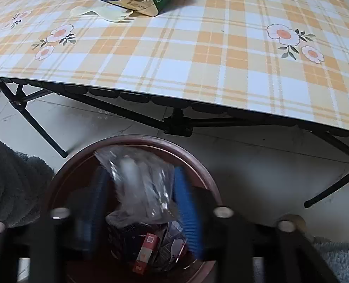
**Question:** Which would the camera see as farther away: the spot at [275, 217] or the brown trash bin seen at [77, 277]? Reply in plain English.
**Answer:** The spot at [275, 217].

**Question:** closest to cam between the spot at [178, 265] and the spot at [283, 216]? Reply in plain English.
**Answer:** Pretty sure it's the spot at [178, 265].

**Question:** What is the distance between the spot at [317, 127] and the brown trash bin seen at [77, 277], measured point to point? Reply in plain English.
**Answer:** Best guess: 33.2 centimetres.

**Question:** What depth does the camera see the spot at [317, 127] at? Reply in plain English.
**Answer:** 14.4 centimetres or so.

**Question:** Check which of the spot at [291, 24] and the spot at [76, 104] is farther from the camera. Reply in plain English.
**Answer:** That's the spot at [76, 104].

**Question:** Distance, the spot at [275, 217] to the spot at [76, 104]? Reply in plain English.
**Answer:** ~81.7 centimetres

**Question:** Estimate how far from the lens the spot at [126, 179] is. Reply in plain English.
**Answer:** Roughly 11.9 centimetres from the viewpoint.

